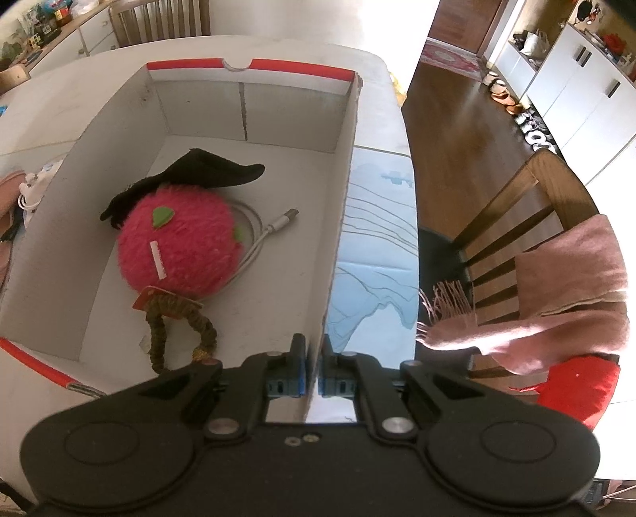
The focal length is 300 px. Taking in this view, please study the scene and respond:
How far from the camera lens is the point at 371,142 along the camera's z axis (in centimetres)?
27.7

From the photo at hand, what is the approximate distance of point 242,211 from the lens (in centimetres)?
26.1

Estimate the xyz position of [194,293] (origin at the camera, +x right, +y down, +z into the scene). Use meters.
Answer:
(-0.090, 0.018, 0.202)

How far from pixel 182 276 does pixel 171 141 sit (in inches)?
7.54

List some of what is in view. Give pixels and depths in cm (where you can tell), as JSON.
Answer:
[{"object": "fuzzy pink plush ball", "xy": [179, 246], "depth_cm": 19.5}, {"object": "floppy black felt hat", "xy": [199, 175], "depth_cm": 21.4}, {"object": "white box", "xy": [336, 222]}, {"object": "coiled white cable", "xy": [258, 234]}]

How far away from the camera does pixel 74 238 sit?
0.598ft

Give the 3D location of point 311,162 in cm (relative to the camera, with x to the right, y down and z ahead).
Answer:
(-0.9, -11.1, 29.8)

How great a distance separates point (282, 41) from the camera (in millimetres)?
359

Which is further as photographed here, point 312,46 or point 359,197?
point 312,46

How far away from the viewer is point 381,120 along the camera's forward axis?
0.297 metres

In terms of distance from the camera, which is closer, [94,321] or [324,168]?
[94,321]

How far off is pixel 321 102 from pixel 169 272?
0.202m

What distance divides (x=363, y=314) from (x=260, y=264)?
0.096m

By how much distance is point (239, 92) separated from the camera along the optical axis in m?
0.246

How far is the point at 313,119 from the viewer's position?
0.888 ft

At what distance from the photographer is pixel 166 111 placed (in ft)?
0.868

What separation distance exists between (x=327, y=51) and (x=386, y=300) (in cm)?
37.5
